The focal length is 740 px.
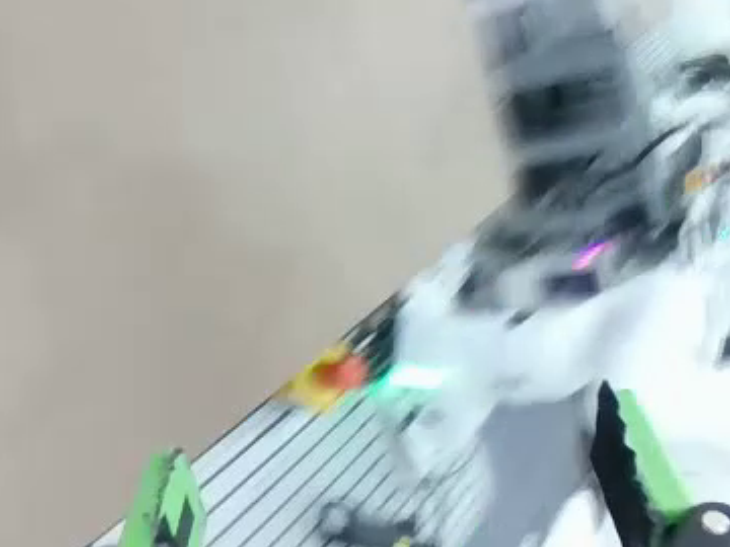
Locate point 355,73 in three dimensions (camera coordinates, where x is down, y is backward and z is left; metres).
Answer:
(-0.210, -0.755, 0.009)

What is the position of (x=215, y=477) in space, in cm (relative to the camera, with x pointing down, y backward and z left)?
(21.6, -74.9, 15.7)

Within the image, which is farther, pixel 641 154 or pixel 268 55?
pixel 641 154

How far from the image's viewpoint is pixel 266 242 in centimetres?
64.1

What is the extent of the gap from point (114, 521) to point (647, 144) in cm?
224.7

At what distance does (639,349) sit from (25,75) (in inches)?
26.57

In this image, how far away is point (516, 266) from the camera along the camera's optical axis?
2962 millimetres

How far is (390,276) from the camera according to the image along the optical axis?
78.9 cm

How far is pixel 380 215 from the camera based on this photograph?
2.545ft

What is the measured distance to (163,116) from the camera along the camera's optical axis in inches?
21.71

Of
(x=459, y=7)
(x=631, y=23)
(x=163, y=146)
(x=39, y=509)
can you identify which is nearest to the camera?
(x=39, y=509)

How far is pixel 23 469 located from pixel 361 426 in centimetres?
55.9

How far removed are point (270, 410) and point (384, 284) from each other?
0.197m

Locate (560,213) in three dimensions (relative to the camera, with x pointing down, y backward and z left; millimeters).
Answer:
(-231, -2801, -765)

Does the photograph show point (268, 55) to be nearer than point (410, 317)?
Yes

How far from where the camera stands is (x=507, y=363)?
897 millimetres

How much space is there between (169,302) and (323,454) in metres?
0.402

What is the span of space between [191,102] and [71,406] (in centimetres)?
26.0

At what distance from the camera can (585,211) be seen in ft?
8.980

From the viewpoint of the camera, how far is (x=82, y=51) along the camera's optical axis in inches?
19.30

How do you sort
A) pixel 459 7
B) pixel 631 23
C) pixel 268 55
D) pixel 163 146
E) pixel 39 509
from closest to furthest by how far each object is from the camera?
pixel 39 509 → pixel 163 146 → pixel 268 55 → pixel 459 7 → pixel 631 23

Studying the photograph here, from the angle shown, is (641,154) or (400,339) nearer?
(400,339)

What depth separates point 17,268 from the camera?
0.449m
